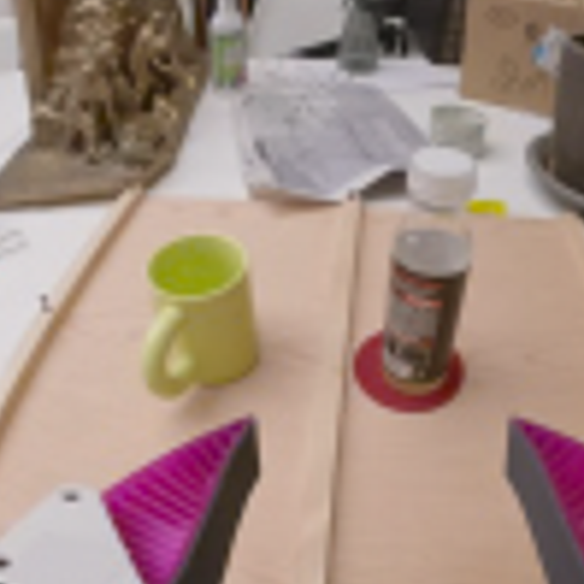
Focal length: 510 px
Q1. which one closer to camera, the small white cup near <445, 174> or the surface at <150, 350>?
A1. The nearer one is the small white cup near <445, 174>.

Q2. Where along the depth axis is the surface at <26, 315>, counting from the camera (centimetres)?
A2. 48.2 centimetres or so.

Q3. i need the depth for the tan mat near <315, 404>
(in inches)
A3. 14.9 inches or so.

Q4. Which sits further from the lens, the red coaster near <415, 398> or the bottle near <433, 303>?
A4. The red coaster is further.

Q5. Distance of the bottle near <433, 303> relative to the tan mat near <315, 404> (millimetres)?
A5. approx 117 millimetres

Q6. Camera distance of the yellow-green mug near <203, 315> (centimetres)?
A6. Approximately 36.2 centimetres.

